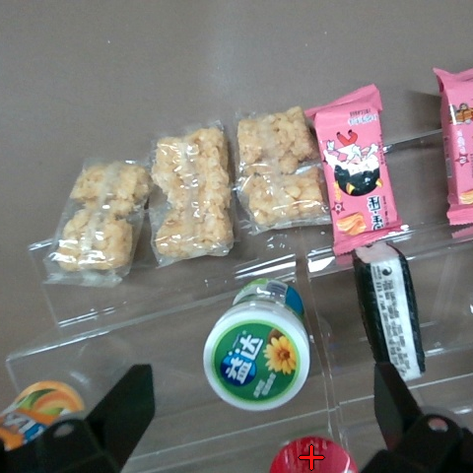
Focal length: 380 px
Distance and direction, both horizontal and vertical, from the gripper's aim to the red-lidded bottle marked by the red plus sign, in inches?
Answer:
Right 0.8 inches / down 2.8 inches.
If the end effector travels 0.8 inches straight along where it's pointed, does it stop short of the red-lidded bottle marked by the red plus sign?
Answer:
Yes.
